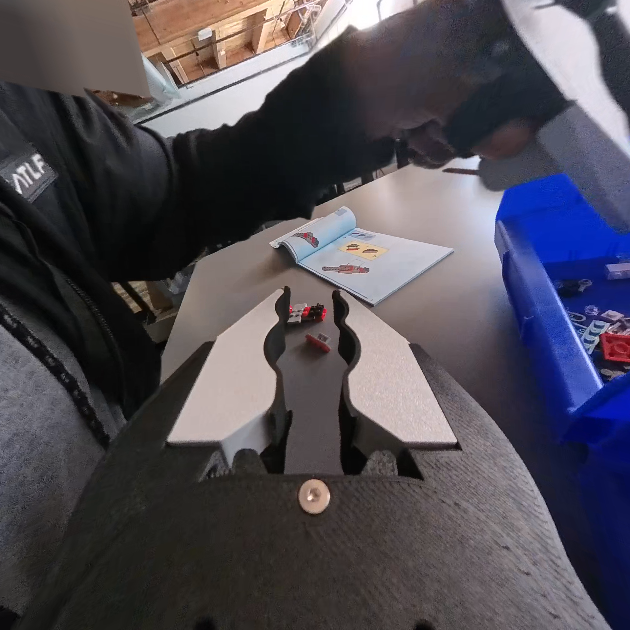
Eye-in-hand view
What's the distance between the surface at (445, 326) and the surface at (443, 21)?
Answer:
19.0cm
Which one is deeper in the image, the surface at (495, 40) or the surface at (445, 326)?
Answer:
the surface at (445, 326)
Tell me which of the surface at (601, 203) and the surface at (102, 453) sits nearer to the lens.
Answer:
the surface at (601, 203)
